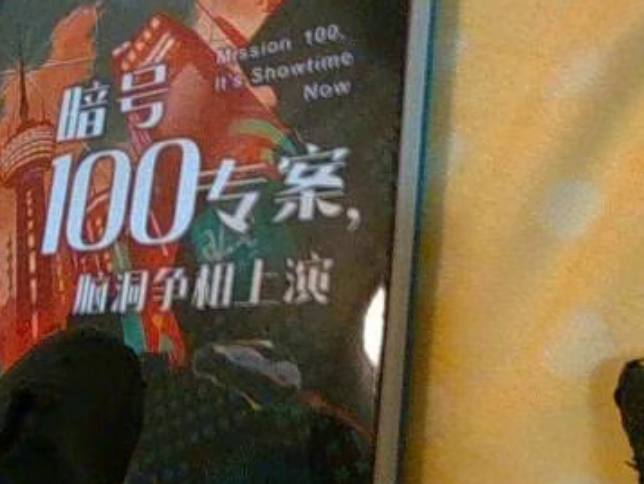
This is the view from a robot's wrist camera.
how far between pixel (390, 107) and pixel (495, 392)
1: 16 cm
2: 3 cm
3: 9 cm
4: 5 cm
4
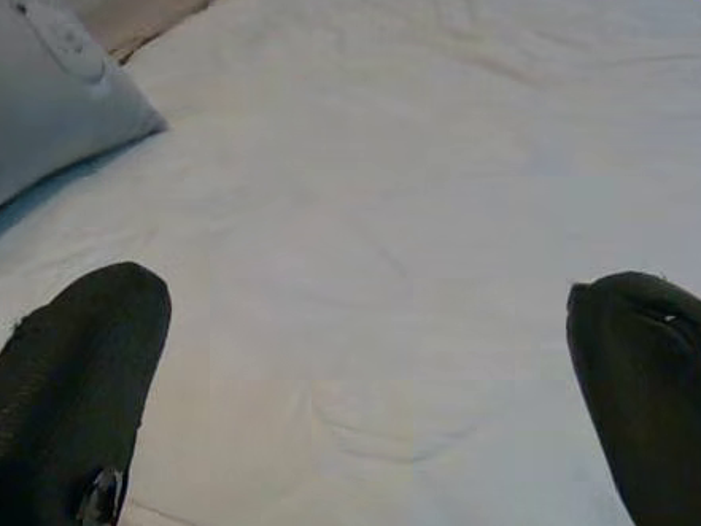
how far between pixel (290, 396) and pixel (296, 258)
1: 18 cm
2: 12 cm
2
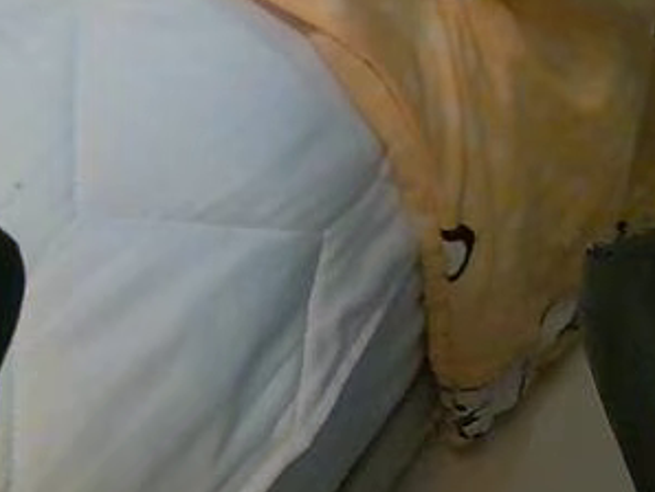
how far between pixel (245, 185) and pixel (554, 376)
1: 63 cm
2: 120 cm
1
